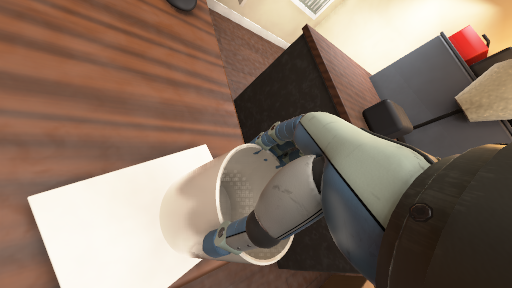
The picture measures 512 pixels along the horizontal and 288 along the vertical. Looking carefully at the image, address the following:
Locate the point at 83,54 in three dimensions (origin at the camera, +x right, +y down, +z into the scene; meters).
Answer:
(-0.268, -0.139, 0.304)

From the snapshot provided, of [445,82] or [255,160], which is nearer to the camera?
[255,160]

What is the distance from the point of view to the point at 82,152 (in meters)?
0.255

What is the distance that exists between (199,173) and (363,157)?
0.405 ft

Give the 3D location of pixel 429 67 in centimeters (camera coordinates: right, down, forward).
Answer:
(126.8, -55.9, 143.1)

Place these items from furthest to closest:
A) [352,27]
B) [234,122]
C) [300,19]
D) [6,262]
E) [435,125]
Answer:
[300,19]
[352,27]
[435,125]
[234,122]
[6,262]

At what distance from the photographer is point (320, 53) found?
104.8 centimetres

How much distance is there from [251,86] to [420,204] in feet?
4.906

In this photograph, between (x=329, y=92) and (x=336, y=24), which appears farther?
(x=336, y=24)

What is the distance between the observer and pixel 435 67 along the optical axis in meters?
1.407

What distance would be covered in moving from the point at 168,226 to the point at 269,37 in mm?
2767

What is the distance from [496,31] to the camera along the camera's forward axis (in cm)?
147.9

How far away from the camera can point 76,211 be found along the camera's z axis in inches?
8.42

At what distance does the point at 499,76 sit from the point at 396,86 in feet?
1.804

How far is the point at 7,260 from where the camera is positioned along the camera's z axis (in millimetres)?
186

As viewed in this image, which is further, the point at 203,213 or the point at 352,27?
the point at 352,27

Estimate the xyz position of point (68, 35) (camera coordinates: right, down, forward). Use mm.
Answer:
(-288, -167, 301)

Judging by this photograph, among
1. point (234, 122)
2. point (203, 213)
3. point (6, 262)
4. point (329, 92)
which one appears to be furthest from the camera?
point (329, 92)

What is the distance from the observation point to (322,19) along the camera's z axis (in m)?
2.486

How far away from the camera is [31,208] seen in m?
0.195

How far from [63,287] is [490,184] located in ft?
0.989

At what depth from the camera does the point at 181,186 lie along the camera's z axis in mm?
166

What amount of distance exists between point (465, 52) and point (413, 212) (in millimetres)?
2047
